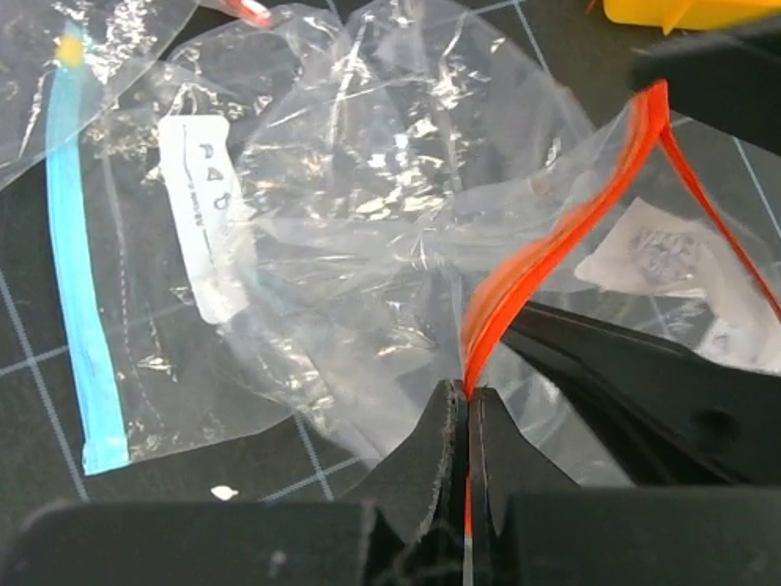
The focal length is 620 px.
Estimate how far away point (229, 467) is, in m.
0.31
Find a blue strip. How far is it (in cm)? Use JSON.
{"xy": [107, 452], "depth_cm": 29.7}
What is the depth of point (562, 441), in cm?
34.4
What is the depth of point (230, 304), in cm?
31.1
